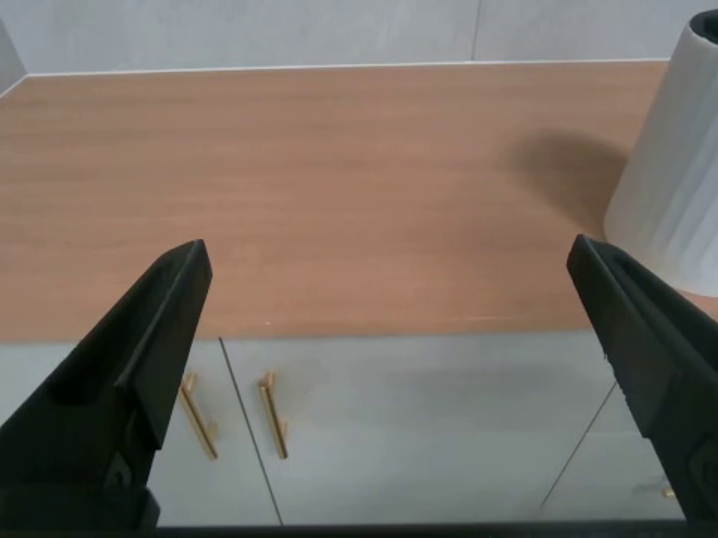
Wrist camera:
Of the surface at (664, 97) and the surface at (528, 428), which one is farther from the camera?
The surface at (528, 428)
Measured from the camera, is the surface at (256, 508) farther than the surface at (229, 372)?
Yep
Give me the depth of the surface at (246, 233).
51.0 cm
